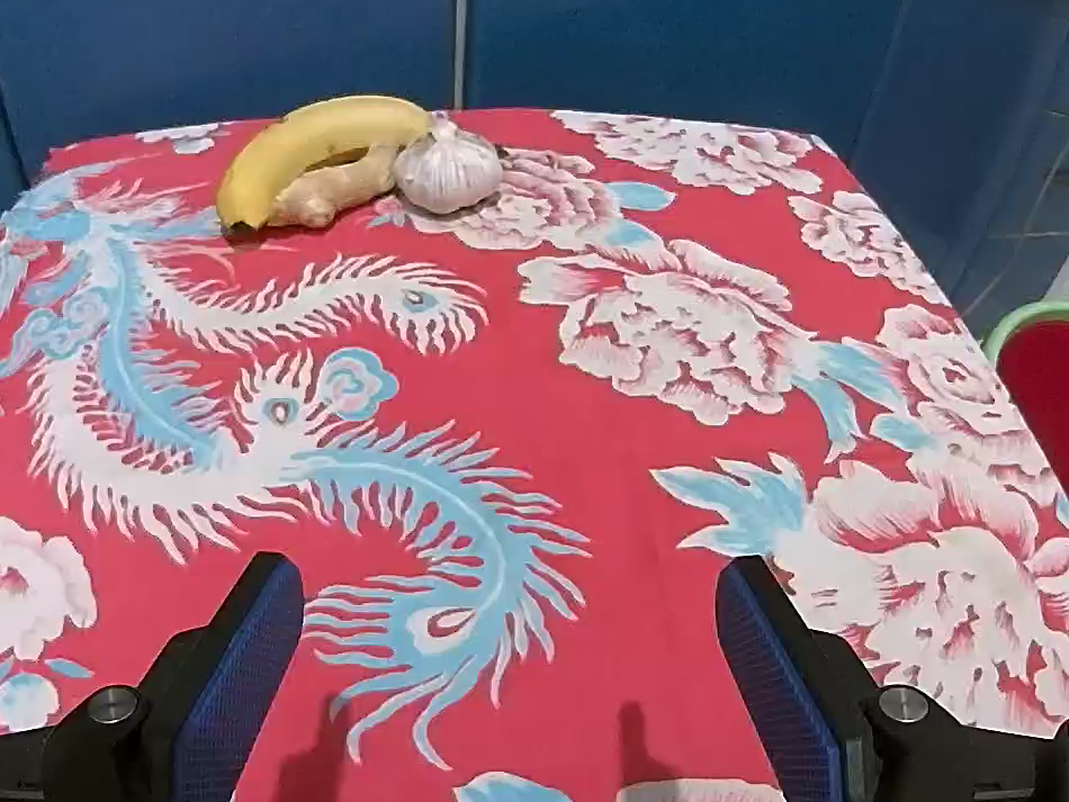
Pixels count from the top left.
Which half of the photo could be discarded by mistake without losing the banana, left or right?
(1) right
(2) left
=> 1
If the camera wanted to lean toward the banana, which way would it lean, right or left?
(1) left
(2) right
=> 1
